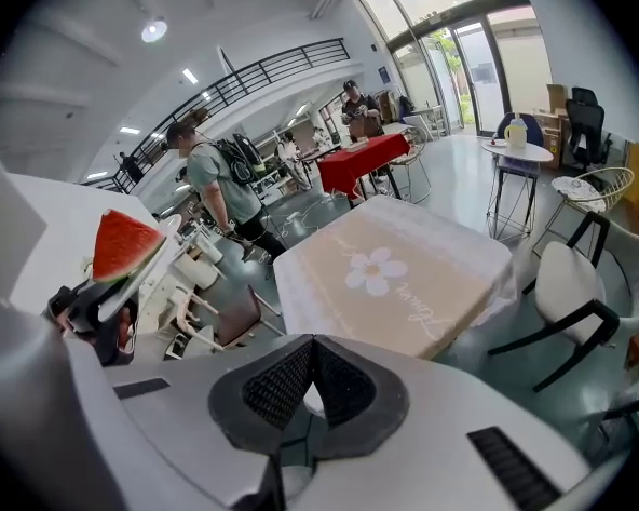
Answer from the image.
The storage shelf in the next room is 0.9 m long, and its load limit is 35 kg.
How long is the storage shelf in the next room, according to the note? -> 0.9 m
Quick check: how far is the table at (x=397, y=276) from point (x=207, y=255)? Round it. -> ~11 ft
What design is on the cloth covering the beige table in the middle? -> It has a white flower with white cursive lettering beside it.
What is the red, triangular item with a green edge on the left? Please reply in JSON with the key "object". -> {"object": "watermelon slice"}
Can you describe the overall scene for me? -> This is a bright indoor space with a glossy floor, several tables and chairs, and a railing along an upper level. A few people are around, including one wearing a backpack, and glass doors at the back let in daylight. A robot gripper is visible at the bottom of the view.
